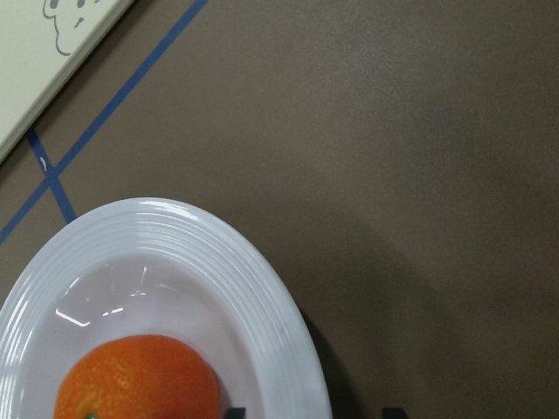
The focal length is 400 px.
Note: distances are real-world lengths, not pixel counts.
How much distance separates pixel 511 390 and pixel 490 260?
0.050 metres

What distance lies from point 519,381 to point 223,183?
6.65 inches

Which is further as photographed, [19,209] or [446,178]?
[19,209]

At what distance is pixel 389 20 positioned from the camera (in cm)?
21.0

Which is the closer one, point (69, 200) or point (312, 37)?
point (312, 37)

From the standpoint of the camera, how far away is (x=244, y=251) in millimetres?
178

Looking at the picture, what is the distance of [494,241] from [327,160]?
86 millimetres

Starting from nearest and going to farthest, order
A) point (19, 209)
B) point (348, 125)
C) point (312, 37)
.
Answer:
point (348, 125)
point (312, 37)
point (19, 209)

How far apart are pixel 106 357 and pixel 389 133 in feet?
0.543

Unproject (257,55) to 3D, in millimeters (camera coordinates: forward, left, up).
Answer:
(244, 14, 92)

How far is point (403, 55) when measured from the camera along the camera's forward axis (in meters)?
0.203

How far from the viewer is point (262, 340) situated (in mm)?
166

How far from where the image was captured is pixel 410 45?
0.203 metres

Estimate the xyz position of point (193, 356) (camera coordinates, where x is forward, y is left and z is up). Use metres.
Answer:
(0.190, 0.041, -0.070)

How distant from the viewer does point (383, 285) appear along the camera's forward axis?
7.24 inches

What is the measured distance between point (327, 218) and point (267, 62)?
10.4cm

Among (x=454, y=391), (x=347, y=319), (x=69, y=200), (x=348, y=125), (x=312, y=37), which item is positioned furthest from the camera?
(x=69, y=200)

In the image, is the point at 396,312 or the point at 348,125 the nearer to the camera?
the point at 396,312

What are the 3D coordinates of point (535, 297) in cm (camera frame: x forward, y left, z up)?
(15.8, -10.0, -3.5)

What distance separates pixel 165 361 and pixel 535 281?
15.7 cm

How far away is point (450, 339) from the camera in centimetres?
16.7

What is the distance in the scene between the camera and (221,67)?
0.833 ft

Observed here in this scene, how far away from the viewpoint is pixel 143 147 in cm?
26.9
